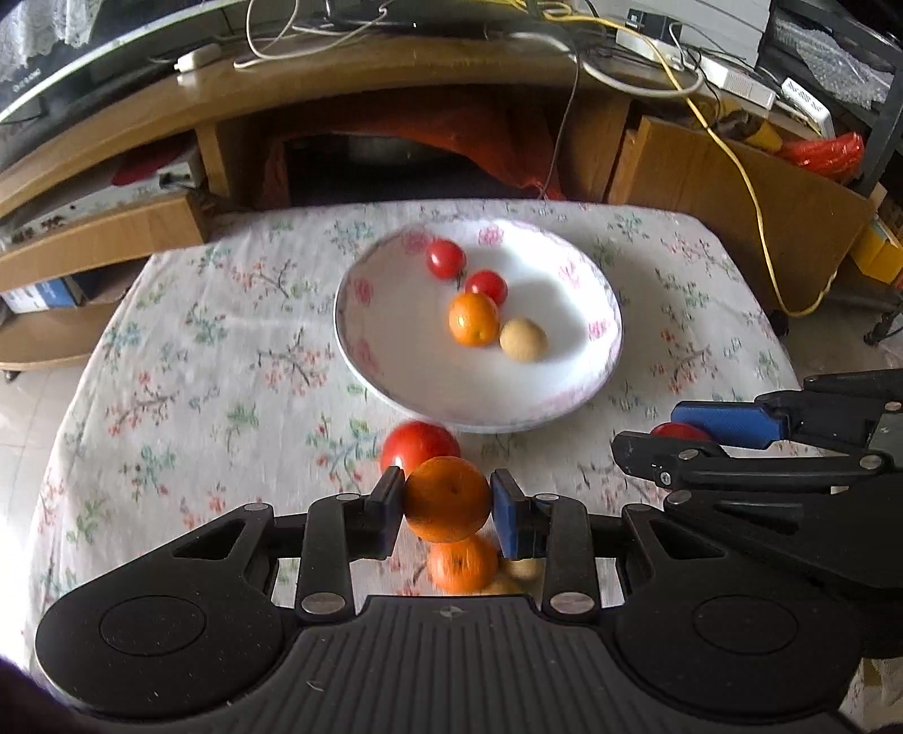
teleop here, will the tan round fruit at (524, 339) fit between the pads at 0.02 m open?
no
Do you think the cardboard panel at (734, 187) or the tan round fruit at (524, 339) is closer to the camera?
tan round fruit
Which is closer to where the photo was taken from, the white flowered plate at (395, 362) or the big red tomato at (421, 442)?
big red tomato
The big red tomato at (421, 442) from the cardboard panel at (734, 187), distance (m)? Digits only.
0.427
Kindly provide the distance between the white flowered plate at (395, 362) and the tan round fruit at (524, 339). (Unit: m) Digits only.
0.080
